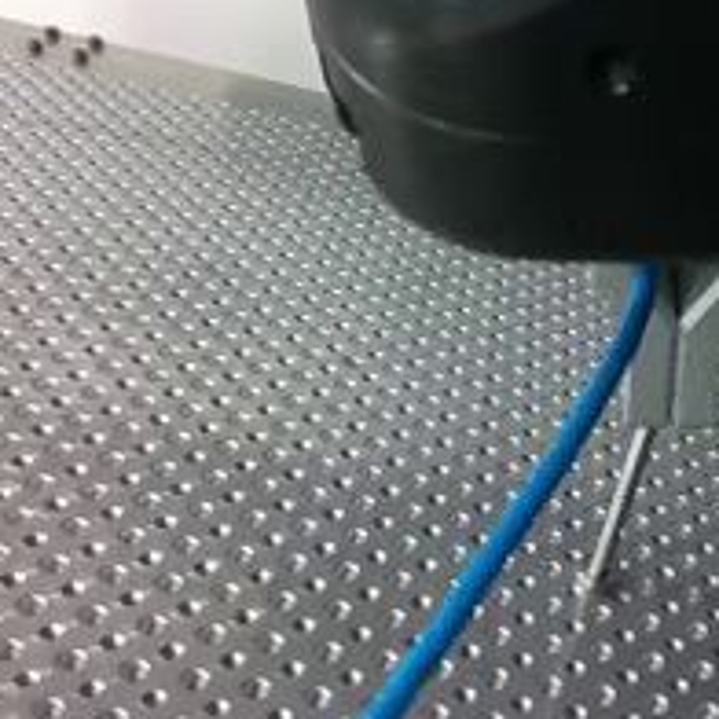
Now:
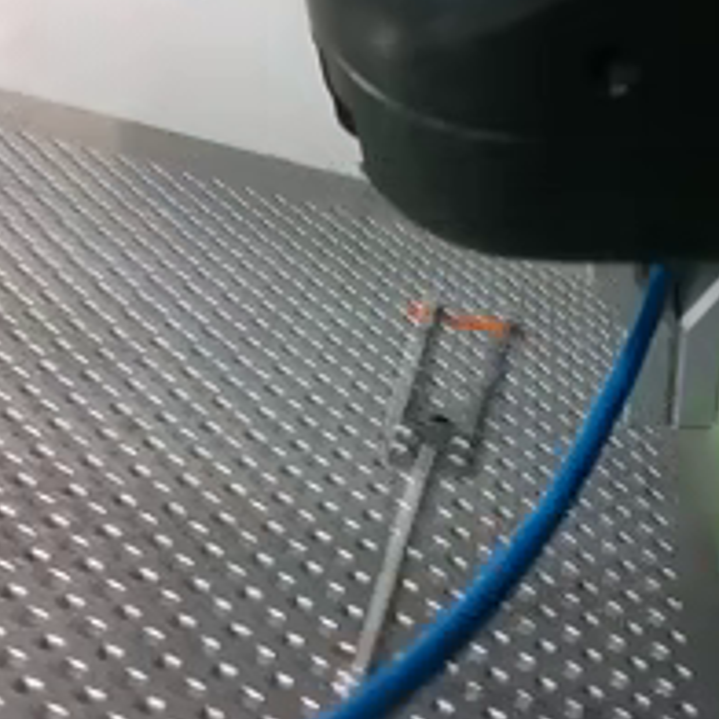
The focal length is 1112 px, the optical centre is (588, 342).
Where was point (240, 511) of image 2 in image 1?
[457, 437]
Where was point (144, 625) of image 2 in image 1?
[399, 536]
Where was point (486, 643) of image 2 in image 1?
[695, 553]
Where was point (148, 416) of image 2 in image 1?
[359, 353]
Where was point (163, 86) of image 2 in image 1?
[270, 52]
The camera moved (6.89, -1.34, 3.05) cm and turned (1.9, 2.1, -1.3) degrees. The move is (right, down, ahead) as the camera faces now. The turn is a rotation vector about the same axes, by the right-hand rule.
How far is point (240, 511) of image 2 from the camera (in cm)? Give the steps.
In image 1: (457, 437)
Lens distortion: small
Corrected for the turn = (457, 437) rotated by (-1.9, -2.1, 1.3) degrees = (412, 471)
Shift in x = 412 - 240 = 172 px
Pixels from centre = 412 - 588 = -176 px
Depth = (focal length · move right - pixels from centre · move ahead) / shift = (1112 · 6.89 - (-176) · 3.05) / 172 = (7661.68 - (-536.8)) / 172 = 8198.48 / 172 = 47.7 cm
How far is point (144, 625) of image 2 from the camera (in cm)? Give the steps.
In image 1: (399, 536)
Lens distortion: small
Corrected for the turn = (399, 536) rotated by (-1.9, -2.1, 1.3) degrees = (351, 571)
Shift in x = 351 - 144 = 207 px
Pixels from centre = 351 - 588 = -237 px
Depth = (focal length · move right - pixels from centre · move ahead) / shift = (1112 · 6.89 - (-237) · 3.05) / 207 = (7661.68 - (-722.85)) / 207 = 8384.53 / 207 = 40.5 cm
